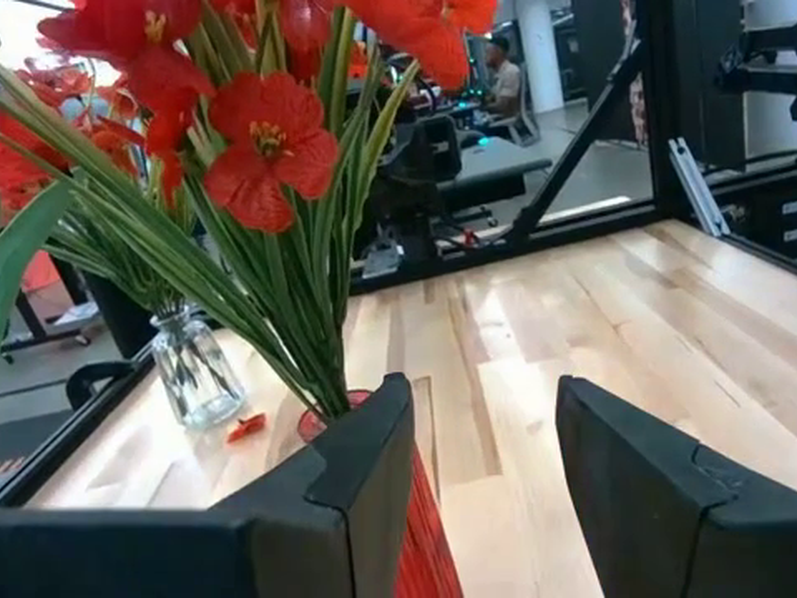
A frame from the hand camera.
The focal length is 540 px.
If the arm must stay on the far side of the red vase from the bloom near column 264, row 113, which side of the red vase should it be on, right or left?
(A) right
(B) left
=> A
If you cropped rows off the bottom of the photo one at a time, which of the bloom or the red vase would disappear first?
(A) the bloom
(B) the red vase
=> B
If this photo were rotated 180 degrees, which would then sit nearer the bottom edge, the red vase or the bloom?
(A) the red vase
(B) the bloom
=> B
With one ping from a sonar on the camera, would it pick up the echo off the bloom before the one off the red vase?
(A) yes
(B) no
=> A
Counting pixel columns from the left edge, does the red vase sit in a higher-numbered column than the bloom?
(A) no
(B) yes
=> B
